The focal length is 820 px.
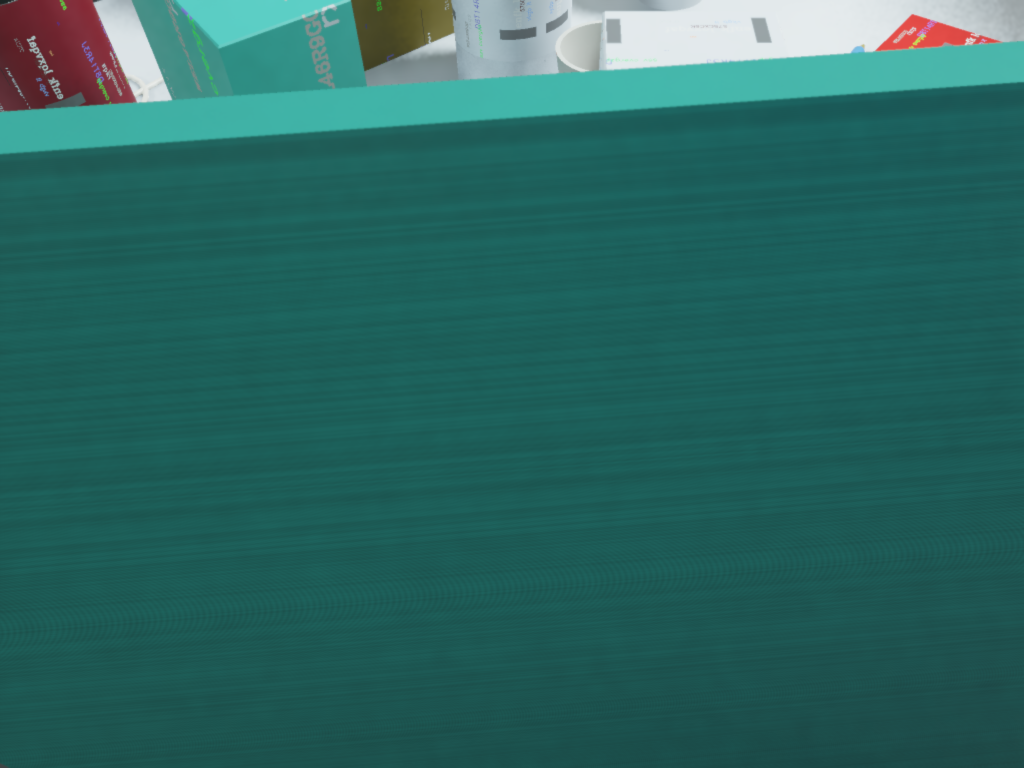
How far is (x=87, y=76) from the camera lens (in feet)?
1.580

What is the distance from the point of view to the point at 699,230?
10.15 inches

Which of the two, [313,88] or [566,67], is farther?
[566,67]

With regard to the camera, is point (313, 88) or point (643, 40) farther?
point (313, 88)

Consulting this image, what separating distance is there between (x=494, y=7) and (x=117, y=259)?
0.397m

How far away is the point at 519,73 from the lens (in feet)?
1.967

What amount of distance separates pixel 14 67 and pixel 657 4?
0.496 m

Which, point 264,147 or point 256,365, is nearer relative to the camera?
point 264,147

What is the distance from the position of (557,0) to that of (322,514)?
39.8 centimetres

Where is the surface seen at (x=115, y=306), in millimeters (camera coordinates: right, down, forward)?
(-128, -25, 265)

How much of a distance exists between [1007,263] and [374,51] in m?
0.519

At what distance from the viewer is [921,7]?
0.696m

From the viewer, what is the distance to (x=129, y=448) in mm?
328

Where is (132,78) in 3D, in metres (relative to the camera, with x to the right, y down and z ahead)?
(-0.306, -0.246, 0.661)

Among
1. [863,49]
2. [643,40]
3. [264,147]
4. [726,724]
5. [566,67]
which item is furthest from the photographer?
[726,724]

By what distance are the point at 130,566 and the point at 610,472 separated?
0.792ft

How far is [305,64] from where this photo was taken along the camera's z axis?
1.153 ft

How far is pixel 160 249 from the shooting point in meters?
0.248

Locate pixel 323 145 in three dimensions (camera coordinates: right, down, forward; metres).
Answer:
(-0.051, -0.065, 0.223)

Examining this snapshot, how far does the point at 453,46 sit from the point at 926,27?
0.363 m

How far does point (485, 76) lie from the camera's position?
0.607m

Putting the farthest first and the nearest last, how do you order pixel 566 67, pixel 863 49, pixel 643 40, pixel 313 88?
1. pixel 863 49
2. pixel 566 67
3. pixel 313 88
4. pixel 643 40

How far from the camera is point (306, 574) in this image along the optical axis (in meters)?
0.427
